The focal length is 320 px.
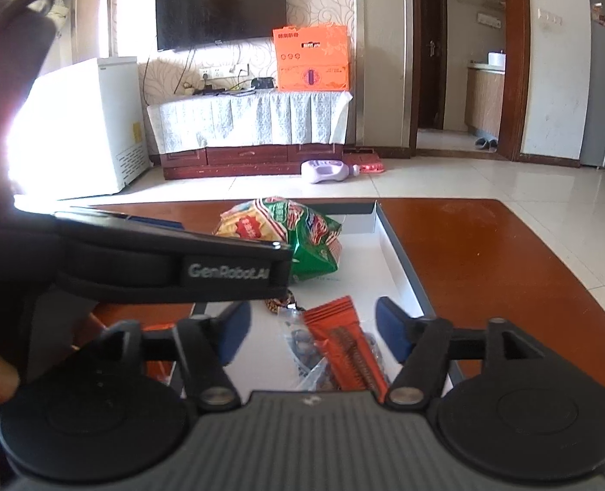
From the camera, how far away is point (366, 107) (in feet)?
6.819

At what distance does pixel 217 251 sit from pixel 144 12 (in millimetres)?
2625

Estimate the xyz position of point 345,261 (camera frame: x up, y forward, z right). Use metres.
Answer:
(-0.017, 0.340, 0.045)

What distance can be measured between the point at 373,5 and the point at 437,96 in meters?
1.814

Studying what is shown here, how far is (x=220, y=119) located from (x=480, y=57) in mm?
3090

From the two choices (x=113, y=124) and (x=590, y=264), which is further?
(x=113, y=124)

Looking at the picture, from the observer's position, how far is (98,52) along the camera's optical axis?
1.833 meters

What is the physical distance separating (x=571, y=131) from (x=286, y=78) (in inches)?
102.18

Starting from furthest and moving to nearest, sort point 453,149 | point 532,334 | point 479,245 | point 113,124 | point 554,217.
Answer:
point 453,149 → point 113,124 → point 554,217 → point 479,245 → point 532,334

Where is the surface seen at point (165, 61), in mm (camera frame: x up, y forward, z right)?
(1342, 1934, -1034)

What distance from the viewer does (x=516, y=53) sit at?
1.822m

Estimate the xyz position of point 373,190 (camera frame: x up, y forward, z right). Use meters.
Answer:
(0.302, 1.713, 0.388)

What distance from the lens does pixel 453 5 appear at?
2516 mm

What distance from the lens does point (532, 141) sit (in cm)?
213.9

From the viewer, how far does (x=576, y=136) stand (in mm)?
2051

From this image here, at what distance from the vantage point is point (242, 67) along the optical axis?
198.1 centimetres

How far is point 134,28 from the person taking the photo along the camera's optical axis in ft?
5.808

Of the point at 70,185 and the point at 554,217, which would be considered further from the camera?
the point at 70,185

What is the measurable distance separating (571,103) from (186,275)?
3.284 m

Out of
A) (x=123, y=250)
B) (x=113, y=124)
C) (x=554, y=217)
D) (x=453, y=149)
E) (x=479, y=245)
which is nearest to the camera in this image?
(x=123, y=250)

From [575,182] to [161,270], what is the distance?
2.884 m

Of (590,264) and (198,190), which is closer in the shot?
(590,264)

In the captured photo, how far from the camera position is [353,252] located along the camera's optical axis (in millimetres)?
356
